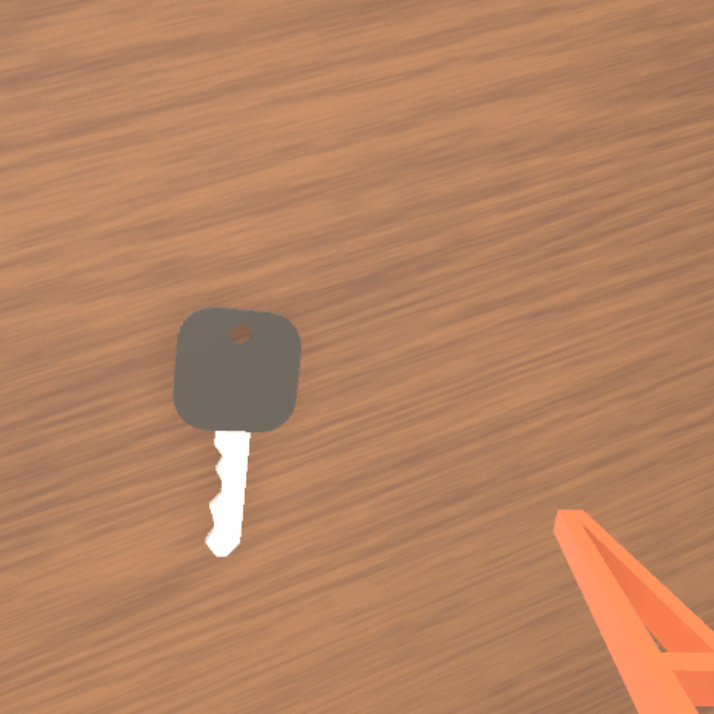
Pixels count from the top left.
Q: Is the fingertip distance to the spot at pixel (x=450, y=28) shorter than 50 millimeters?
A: no
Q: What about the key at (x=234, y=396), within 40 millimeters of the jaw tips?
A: yes
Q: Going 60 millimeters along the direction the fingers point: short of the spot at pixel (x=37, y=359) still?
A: no
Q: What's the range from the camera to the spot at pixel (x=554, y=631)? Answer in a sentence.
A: The camera's distance to the spot at pixel (x=554, y=631) comes out to 148 millimeters.
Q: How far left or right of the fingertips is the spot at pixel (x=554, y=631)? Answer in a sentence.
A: With respect to the gripper tips, the lateral displacement of the spot at pixel (x=554, y=631) is 68 millimeters right.
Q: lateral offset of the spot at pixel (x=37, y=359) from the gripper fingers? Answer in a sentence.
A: Relative to the jaws, the side-to-side position of the spot at pixel (x=37, y=359) is 42 millimeters left.
